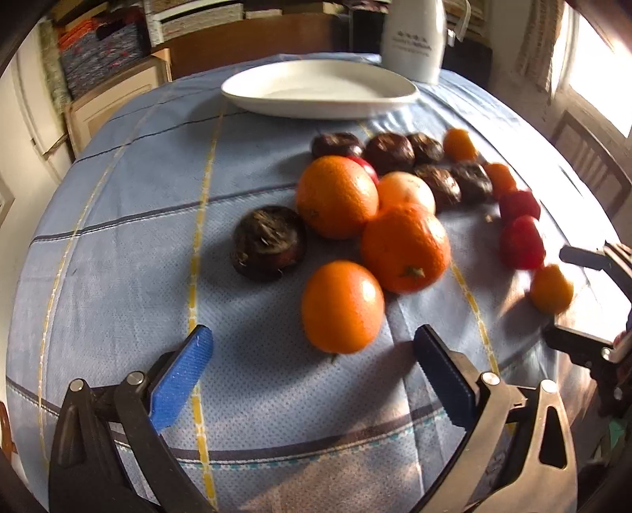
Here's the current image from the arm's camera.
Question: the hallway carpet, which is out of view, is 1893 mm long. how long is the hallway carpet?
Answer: the hallway carpet is 1893 mm long.

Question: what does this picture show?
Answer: it shows assorted fruit and a white plate on a cloth-covered table, seen from between gripper fingers.

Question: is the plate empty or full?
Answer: empty

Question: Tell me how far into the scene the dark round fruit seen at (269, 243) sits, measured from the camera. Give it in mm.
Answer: 116

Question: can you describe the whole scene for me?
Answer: a table with a striped cloth over it holds a bunch of oranges, dark wrinkled fruits and some small red and orange ones. behind them are a white plate and a pale container, and there's a bright window off to the right. black gripper fingers reach in from the bottom and right edges.

